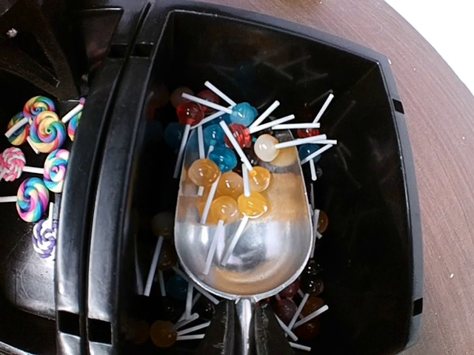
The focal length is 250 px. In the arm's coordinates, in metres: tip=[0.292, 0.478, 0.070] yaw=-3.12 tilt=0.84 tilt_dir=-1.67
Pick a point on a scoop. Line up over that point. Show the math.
Scoop: pixel (270, 254)
Where the gripper would land: (244, 310)
Gap right in the picture ≈ 0.013 m
Gap up in the picture ≈ 0.024 m
Picture right, in the arm's axes = (cos(yaw), sin(yaw)) = (cos(-3.12), sin(-3.12)) = (-1.000, -0.022)
Picture up, in the arm's axes = (-sin(yaw), cos(yaw)) = (0.022, -1.000)
Move = gap right × picture right + gap up × picture up = 0.013 × (-1.000, -0.022) + 0.024 × (0.022, -1.000) = (-0.012, -0.024) m
New position = tip + move = (0.292, 0.478) + (-0.012, -0.024) = (0.280, 0.454) m
Distance to move = √((-0.012)² + (-0.024)²) = 0.027 m
Lined up before moving (within 0.02 m)? 0.027 ≥ 0.02, so no
